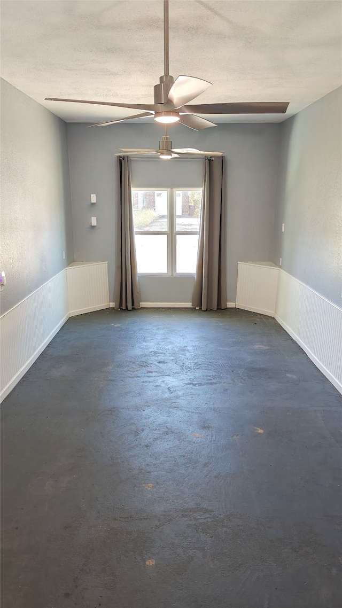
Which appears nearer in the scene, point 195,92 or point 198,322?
point 195,92

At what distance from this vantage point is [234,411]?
3596mm

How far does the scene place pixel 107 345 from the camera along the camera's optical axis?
5.10 metres

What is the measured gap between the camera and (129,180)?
244 inches

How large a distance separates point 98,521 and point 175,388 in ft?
5.57

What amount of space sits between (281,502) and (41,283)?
3.56 metres

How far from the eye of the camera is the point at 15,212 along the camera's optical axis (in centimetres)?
404

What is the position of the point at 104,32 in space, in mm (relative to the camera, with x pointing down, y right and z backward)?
(-1765, -433, -2654)

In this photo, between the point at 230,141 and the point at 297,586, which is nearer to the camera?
the point at 297,586

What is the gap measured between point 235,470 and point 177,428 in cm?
65

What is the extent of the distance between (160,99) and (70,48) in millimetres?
1343

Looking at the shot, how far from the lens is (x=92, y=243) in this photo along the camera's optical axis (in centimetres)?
655

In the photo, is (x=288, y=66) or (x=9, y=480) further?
(x=288, y=66)

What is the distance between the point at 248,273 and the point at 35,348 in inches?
138

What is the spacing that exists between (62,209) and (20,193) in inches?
67.5

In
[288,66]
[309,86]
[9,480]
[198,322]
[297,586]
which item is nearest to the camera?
[297,586]

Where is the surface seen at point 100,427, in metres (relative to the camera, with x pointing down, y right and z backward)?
(1.02, -0.58, -3.35)

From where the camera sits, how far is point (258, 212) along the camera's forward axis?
6.46m

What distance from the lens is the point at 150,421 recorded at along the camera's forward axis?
11.2 feet

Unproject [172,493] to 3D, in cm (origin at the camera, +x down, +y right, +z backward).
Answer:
(123, 1, -263)

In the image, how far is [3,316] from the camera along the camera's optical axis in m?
3.70

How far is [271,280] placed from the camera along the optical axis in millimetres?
6254

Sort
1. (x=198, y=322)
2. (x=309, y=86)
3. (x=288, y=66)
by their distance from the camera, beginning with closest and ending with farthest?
(x=288, y=66)
(x=309, y=86)
(x=198, y=322)
